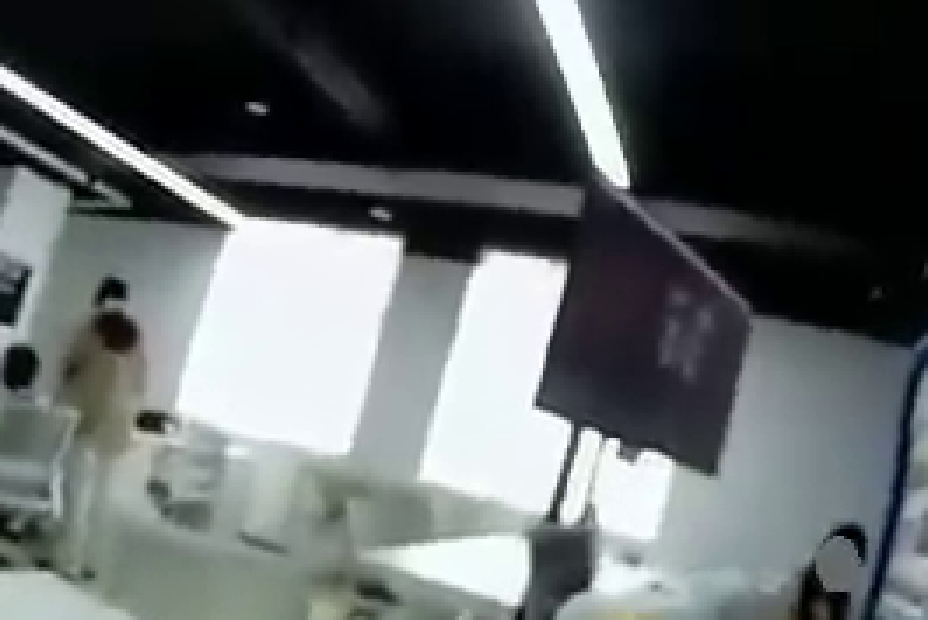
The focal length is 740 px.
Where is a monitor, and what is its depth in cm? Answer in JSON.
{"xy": [653, 338], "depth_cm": 116.0}
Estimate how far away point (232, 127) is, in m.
4.424
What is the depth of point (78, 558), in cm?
316.8
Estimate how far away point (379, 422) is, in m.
5.055
